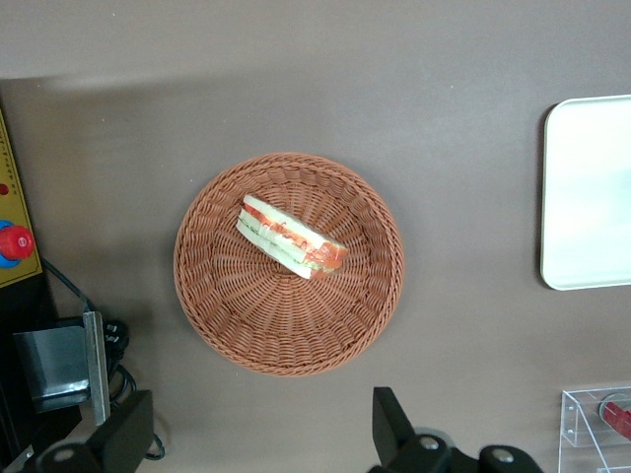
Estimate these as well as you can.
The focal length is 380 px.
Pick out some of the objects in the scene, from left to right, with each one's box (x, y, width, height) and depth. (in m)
- red emergency stop button: [0, 226, 35, 35], 0.467 m
- brown wicker basket: [175, 153, 229, 223], 0.542 m
- sandwich: [237, 195, 111, 84], 0.409 m
- white tray: [541, 96, 90, 194], 0.543 m
- clear acrylic box: [558, 386, 73, 87], 0.612 m

